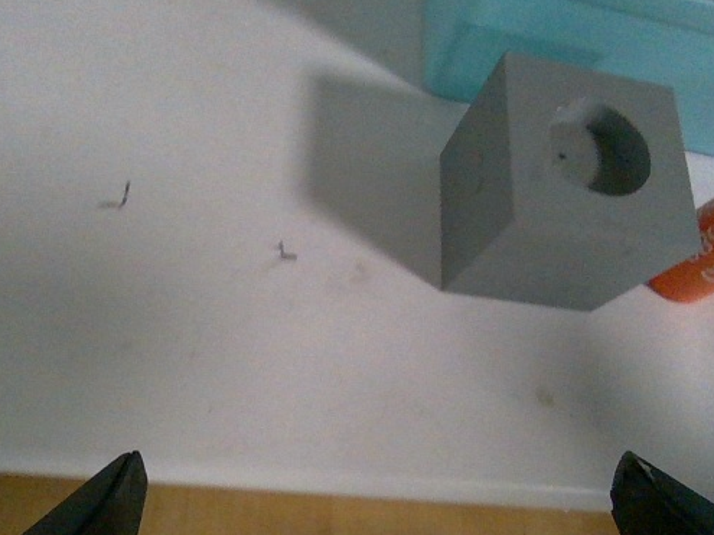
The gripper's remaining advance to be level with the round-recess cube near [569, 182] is 6.7 inches.
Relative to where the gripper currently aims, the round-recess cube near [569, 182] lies 4.0 inches to the right and 0.1 inches up.
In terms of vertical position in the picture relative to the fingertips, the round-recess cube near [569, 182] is further up.
